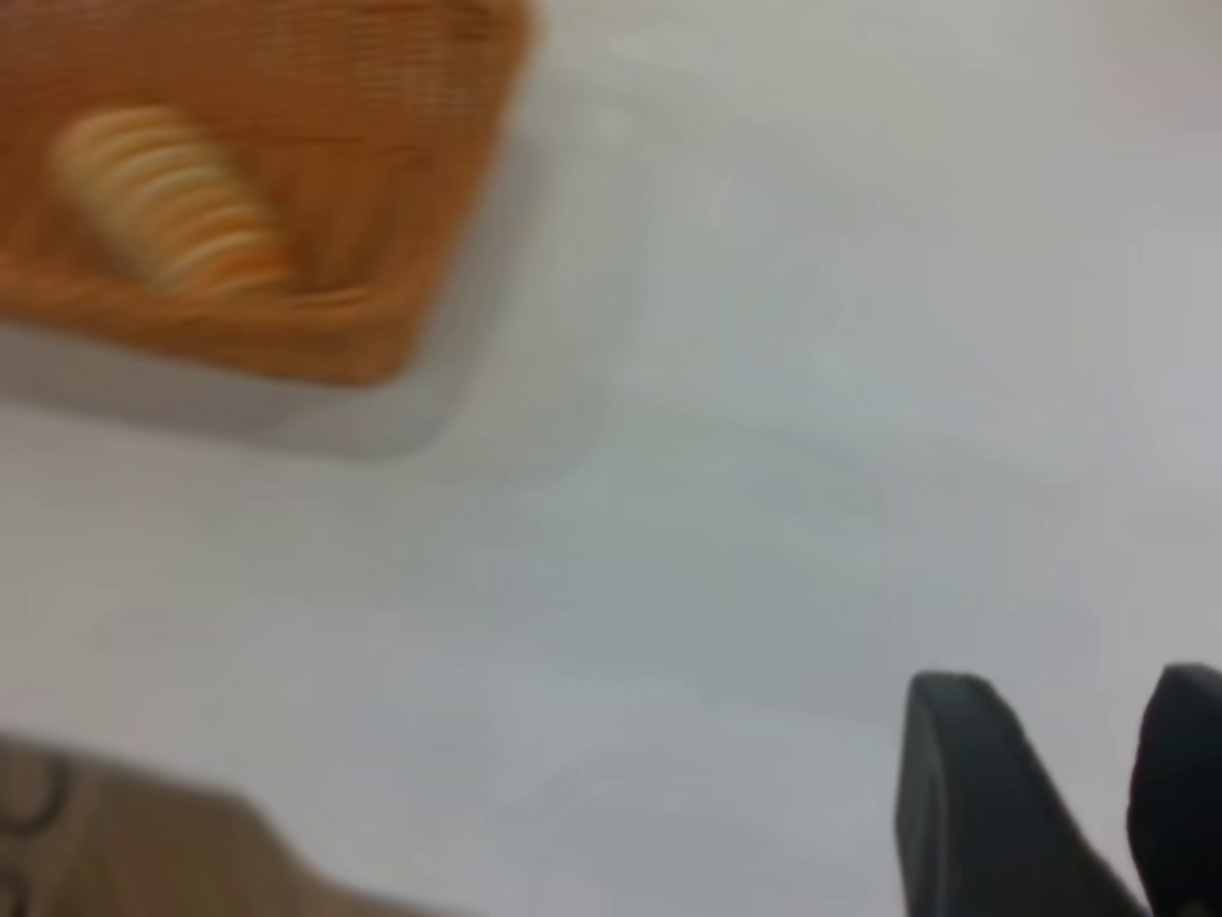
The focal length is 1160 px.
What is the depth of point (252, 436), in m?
0.494
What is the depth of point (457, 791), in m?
0.419
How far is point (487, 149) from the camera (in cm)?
46.8
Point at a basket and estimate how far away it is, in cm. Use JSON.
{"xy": [358, 106], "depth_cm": 55.8}
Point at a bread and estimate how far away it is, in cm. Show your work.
Pixel: (146, 176)
Edges: (118, 255), (230, 162)
Size in the image = sqrt((230 - 118)^2 + (255 - 162)^2) = 146 px
Physical size: about 6.3 cm
Distance from the camera = focal length * physical size / size in the image = 1160 * 6.3 / 146 = 50.1 cm
